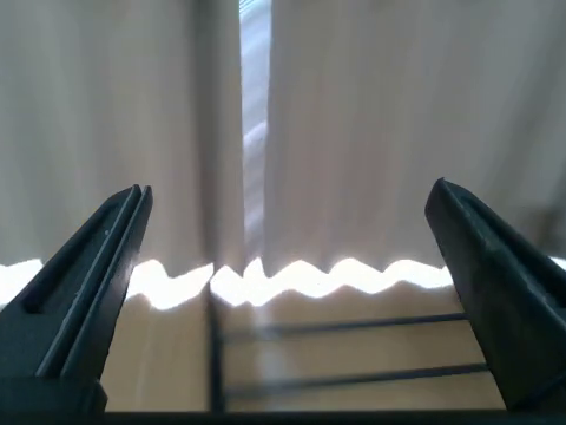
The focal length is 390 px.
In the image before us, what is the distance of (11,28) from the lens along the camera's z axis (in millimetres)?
747

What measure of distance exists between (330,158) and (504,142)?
17.81 inches

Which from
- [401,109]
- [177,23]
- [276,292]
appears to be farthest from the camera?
[276,292]

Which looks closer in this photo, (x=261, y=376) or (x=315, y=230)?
(x=261, y=376)

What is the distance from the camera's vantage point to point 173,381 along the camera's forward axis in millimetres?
834

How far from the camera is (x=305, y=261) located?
3.725ft

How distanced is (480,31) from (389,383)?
0.814 metres

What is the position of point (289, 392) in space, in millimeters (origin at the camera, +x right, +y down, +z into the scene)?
(13, 397, 839)

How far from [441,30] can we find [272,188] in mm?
517

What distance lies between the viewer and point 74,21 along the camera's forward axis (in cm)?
73.9

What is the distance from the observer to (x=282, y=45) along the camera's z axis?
31.96 inches

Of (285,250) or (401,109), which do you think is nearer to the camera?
(401,109)

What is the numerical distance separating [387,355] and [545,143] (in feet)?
2.254

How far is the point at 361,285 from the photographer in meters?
1.149

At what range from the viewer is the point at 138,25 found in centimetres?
75.6

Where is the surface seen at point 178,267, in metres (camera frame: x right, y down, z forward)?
(-0.297, 0.155, 1.060)

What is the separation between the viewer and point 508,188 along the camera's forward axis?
1085 mm

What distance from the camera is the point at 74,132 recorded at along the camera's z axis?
2.828 ft

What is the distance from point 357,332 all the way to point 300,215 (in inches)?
13.42

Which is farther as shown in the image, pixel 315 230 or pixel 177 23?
pixel 315 230

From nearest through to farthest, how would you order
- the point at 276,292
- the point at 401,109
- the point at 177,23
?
the point at 177,23
the point at 401,109
the point at 276,292

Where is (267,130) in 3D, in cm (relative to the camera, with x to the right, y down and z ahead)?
(-3.9, -19.3, 89.6)

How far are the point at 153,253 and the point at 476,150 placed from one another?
2.961 feet
